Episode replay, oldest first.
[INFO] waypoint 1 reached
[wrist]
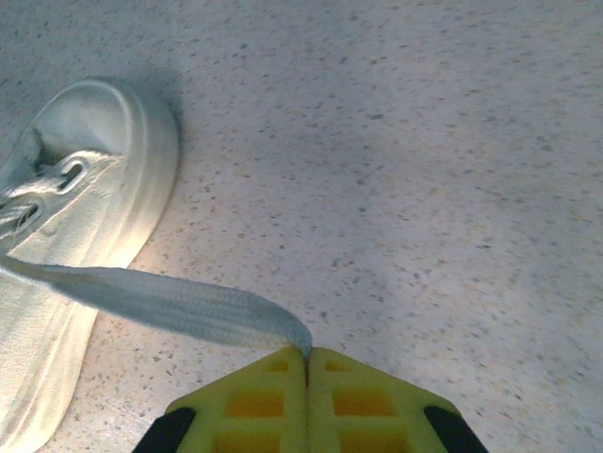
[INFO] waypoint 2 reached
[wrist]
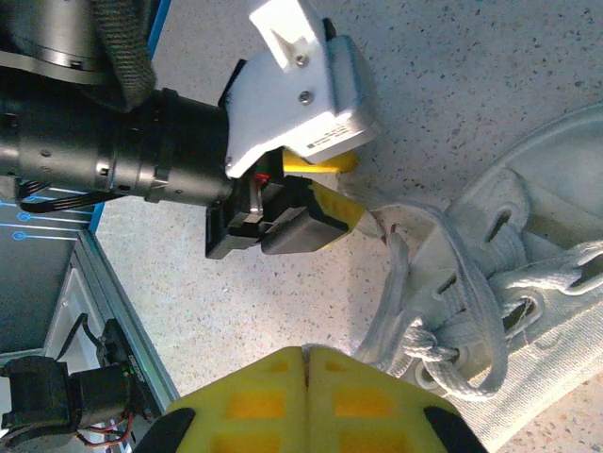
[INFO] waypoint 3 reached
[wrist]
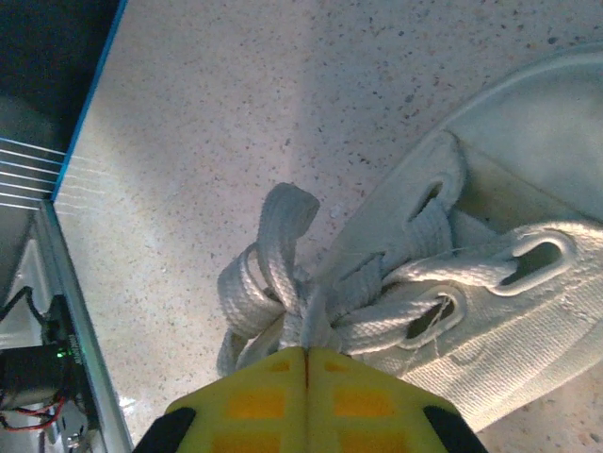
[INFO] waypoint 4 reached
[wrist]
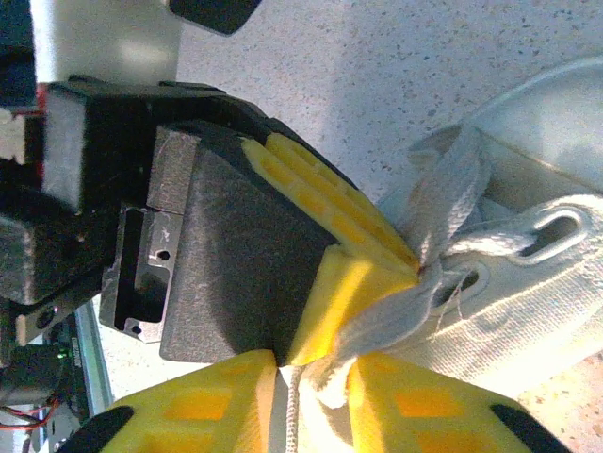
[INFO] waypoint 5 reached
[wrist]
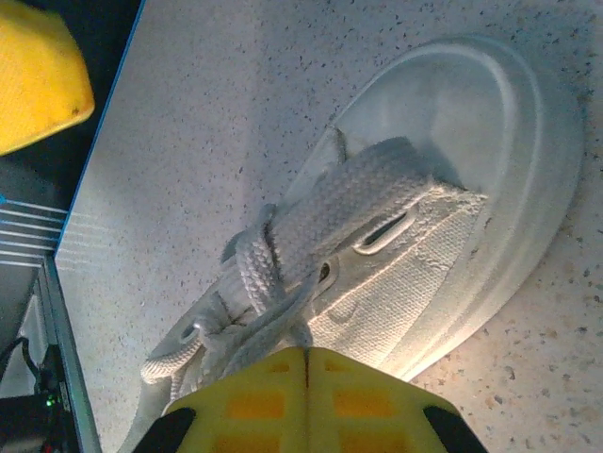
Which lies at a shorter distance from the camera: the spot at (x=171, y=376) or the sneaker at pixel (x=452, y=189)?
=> the sneaker at pixel (x=452, y=189)
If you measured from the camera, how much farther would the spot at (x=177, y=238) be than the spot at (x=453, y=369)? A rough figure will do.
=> 17 cm
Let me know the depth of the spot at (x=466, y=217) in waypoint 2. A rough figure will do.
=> 18 cm
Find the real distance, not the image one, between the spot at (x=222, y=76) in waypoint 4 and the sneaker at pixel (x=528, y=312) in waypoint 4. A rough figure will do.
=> 36 cm
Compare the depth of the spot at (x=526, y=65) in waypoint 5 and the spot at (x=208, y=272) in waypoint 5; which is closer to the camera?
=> the spot at (x=526, y=65) in waypoint 5
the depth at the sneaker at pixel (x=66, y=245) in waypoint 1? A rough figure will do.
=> 20 cm
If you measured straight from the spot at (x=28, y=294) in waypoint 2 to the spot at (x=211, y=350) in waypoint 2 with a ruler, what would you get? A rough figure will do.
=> 49 cm
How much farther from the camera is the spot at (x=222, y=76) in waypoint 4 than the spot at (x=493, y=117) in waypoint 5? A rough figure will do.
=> 28 cm
